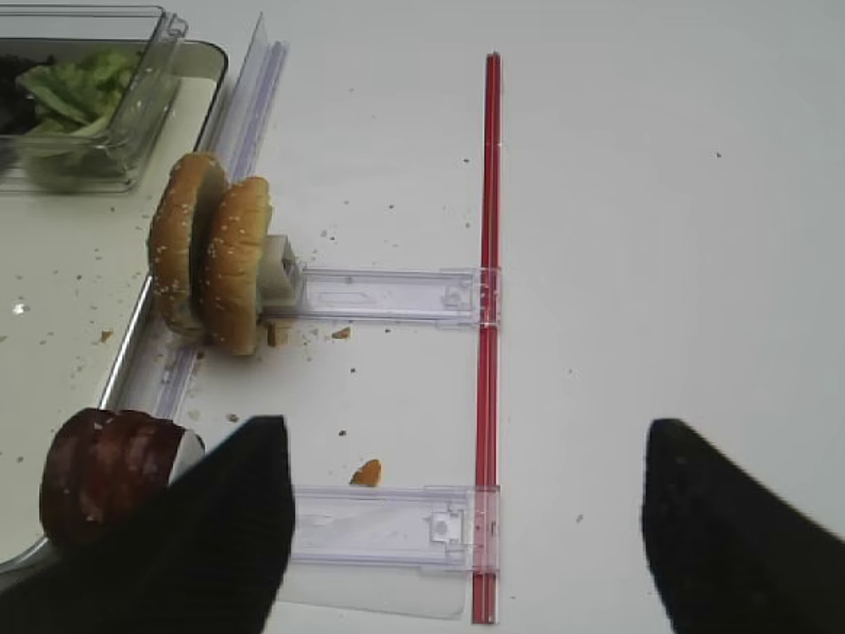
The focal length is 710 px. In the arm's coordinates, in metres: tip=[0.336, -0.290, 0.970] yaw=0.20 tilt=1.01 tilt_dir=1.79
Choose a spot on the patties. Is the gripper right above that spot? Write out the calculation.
Patties: pixel (109, 464)
Going straight down, the gripper lands: below the image
Error right in the image ≈ -0.146 m
Error up in the image ≈ 0.065 m
Image right, in the arm's axes = (cos(yaw), sin(yaw)) = (cos(0.20), sin(0.20)) = (0.980, 0.199)
Image up, in the arm's axes = (-sin(yaw), cos(yaw)) = (-0.199, 0.980)
Move = error right × image right + error up × image up = -0.146 × (0.980, 0.199) + 0.065 × (-0.199, 0.980) = (-0.156, 0.035) m
New position = tip + move = (0.336, -0.290) + (-0.156, 0.035) = (0.180, -0.255) m
Length of the move = √((-0.156)² + 0.035²) = 0.160 m
Lined up (within 0.02 m)? 0.160 ≥ 0.02, so no
